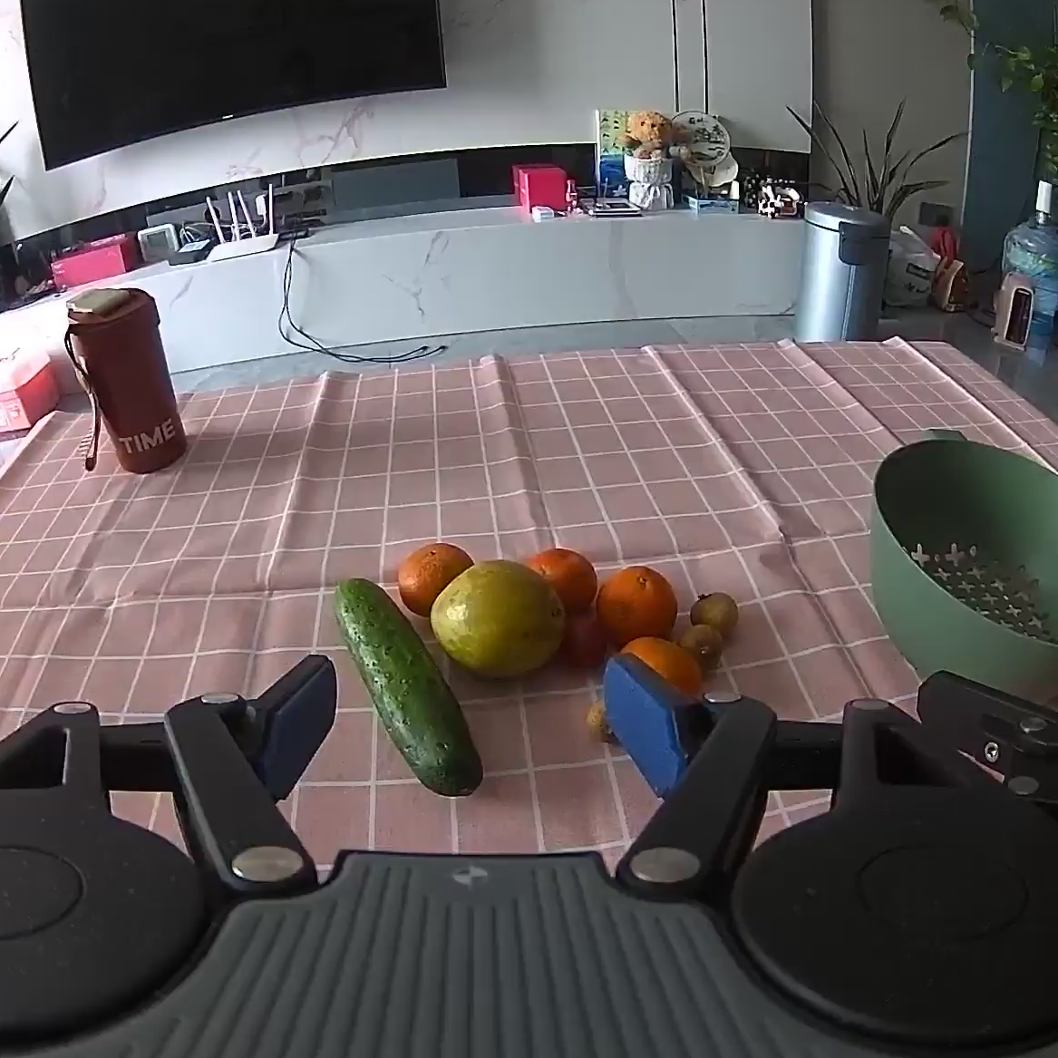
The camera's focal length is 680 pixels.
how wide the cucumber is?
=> Around 1.4 in
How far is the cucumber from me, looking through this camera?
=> Around 11.9 in
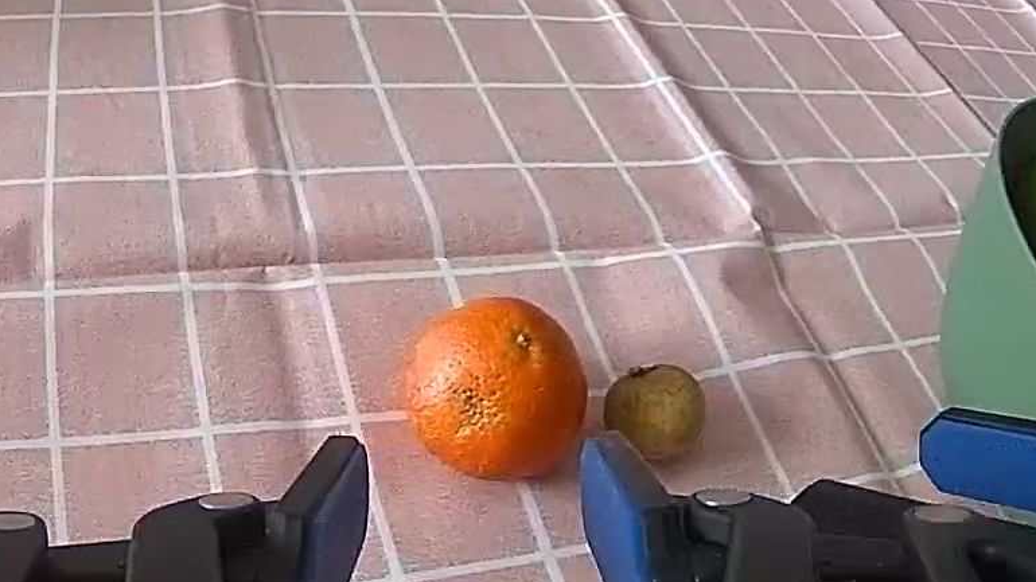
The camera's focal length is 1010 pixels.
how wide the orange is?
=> Around 1.7 in
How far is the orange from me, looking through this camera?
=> Around 9.2 in
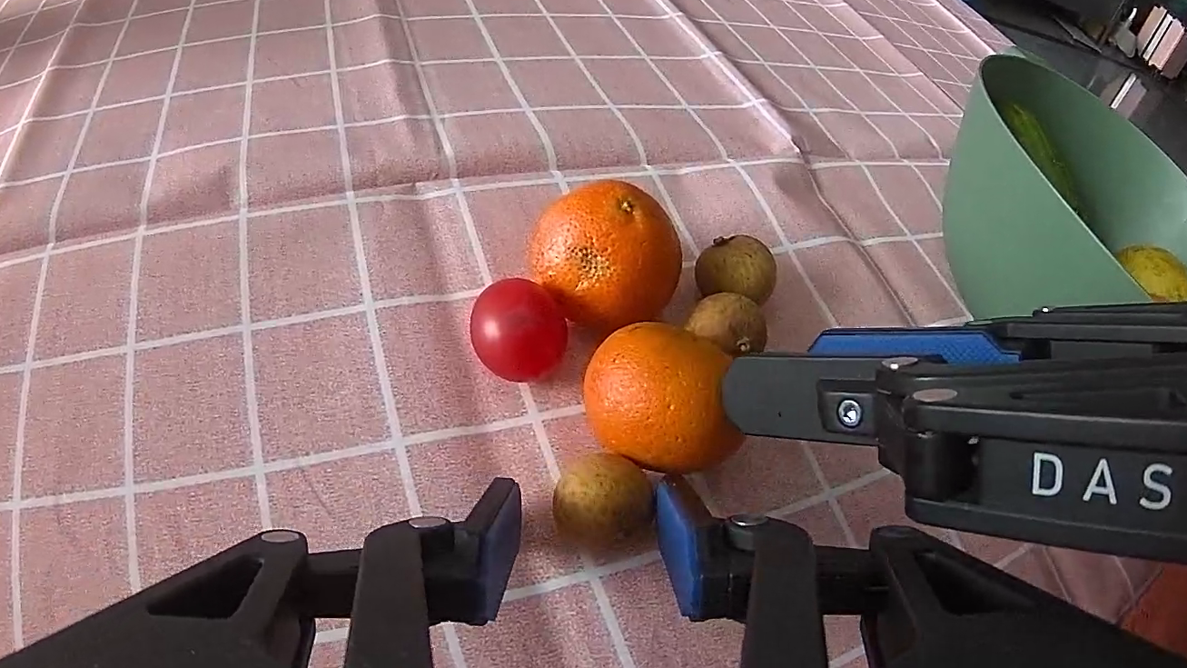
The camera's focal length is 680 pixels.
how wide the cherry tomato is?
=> Around 1.1 in
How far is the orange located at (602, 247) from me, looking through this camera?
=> Around 7.4 in
